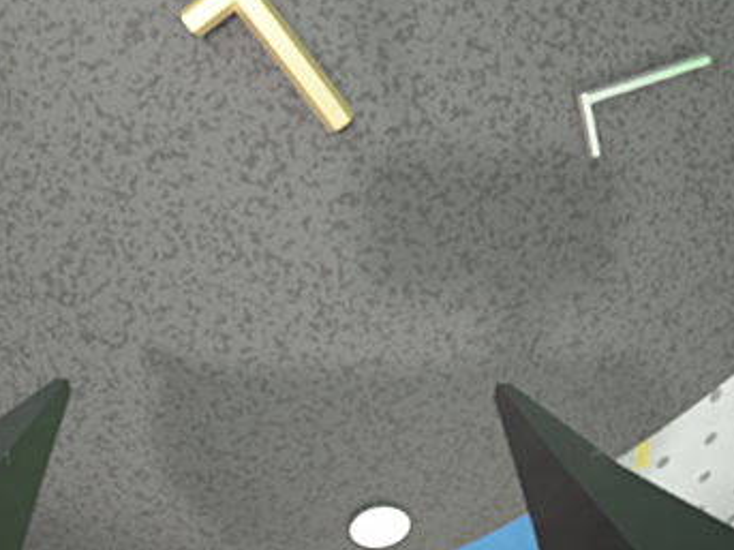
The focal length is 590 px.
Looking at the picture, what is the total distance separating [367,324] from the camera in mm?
157

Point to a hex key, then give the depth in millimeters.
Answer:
[272,39], 118 millimeters

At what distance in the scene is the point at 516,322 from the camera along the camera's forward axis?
0.163 metres

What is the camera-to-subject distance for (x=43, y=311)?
0.144 metres

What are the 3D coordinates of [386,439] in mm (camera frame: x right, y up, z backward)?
(6, -50, -175)

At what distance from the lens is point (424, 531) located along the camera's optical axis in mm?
195

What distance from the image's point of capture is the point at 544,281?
15.9 centimetres

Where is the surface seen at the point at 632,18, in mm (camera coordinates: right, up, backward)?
(70, 63, -132)

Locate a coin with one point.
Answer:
(379, 525)

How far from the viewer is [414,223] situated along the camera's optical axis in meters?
0.147

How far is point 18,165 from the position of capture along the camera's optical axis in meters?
0.127

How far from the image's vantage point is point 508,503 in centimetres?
19.5
